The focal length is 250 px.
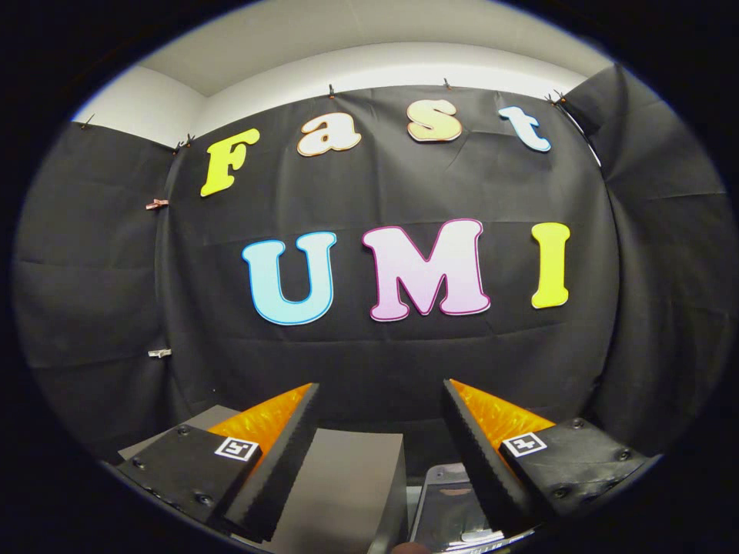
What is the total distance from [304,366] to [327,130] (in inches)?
39.51

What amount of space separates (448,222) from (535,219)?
1.064 feet

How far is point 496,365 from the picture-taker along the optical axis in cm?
71.1

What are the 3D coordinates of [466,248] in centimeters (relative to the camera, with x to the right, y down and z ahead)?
(30.2, -10.6, 74.2)

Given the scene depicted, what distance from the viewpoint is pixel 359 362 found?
2.538 feet

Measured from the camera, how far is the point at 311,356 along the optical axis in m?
0.791

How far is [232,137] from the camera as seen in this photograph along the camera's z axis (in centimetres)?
85.4

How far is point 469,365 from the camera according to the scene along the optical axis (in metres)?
0.725

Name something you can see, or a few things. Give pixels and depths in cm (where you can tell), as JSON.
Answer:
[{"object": "booth wall", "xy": [382, 185], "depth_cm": 78.3}, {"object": "grey box", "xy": [343, 484]}, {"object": "plain white wall", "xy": [390, 65]}, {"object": "pale ceiling", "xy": [343, 31]}]

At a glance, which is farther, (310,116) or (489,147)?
(310,116)

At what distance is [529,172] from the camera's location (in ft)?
2.353

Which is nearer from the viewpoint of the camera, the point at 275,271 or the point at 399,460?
the point at 399,460

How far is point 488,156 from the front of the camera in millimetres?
738

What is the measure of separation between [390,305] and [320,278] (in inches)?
9.53

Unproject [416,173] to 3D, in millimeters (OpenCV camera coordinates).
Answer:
(151, -399, 770)

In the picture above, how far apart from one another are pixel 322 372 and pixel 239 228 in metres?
0.659

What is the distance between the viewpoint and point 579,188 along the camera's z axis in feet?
2.247
